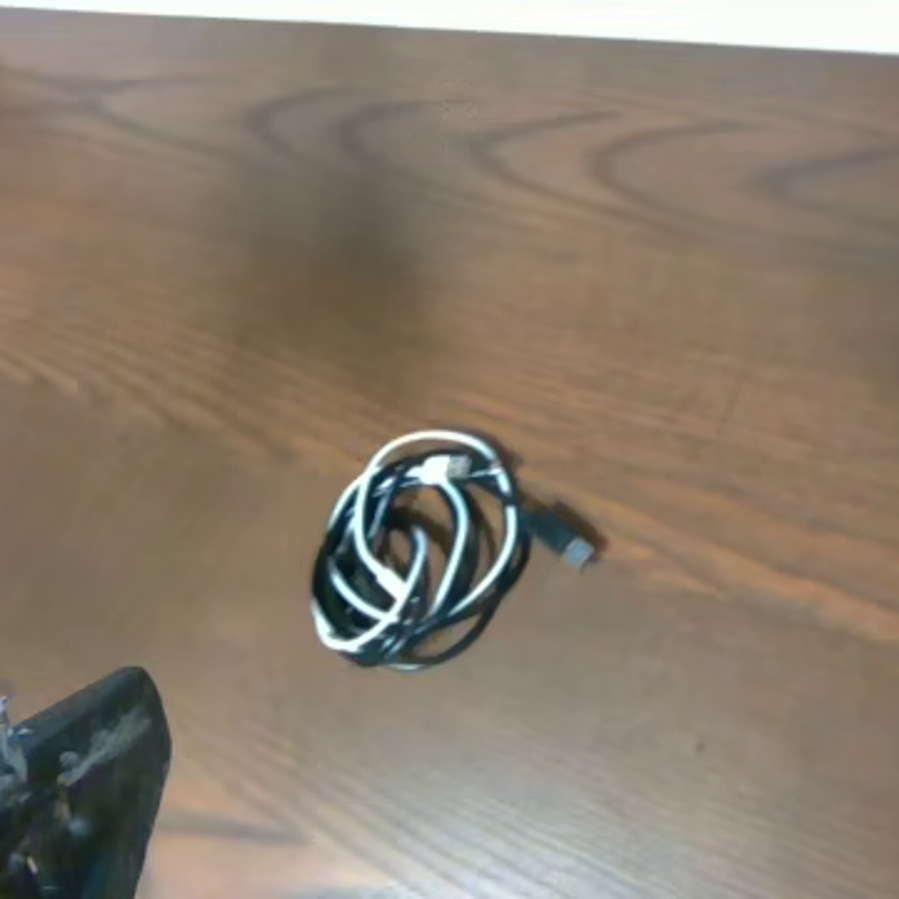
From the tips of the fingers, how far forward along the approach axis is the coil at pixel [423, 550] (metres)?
0.291
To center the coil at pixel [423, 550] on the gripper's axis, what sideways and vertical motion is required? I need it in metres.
left 0.068, then down 0.155
